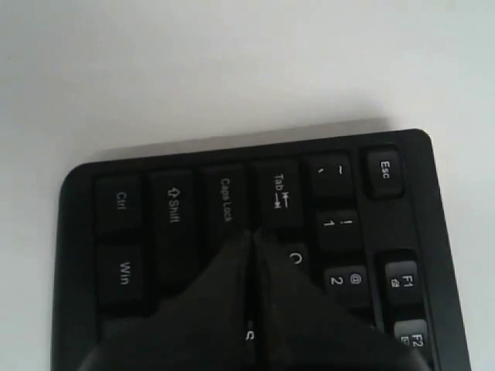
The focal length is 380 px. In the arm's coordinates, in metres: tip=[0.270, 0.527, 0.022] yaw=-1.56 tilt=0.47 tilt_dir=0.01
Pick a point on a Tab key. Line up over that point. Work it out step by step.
Tab key: at (278, 194)
Spot straight below the gripper: (249, 264)
Gap right in the picture ≈ 0.009 m
Gap up in the picture ≈ 0.027 m
Picture right, in the arm's axes = (cos(yaw), sin(yaw)) = (cos(-1.56), sin(-1.56)) = (0.011, -1.000)
Picture up, in the arm's axes = (-sin(yaw), cos(yaw)) = (1.000, 0.011)
Move = gap right × picture right + gap up × picture up = 0.009 × (0.011, -1.000) + 0.027 × (1.000, 0.011) = (0.027, -0.009) m
Goal = tip + move = (0.270, 0.527) + (0.027, -0.009) = (0.297, 0.518) m
Distance to move = √(0.027² + (-0.009)²) = 0.028 m
Lined up before moving (within 0.02 m)? 0.028 ≥ 0.02, so no
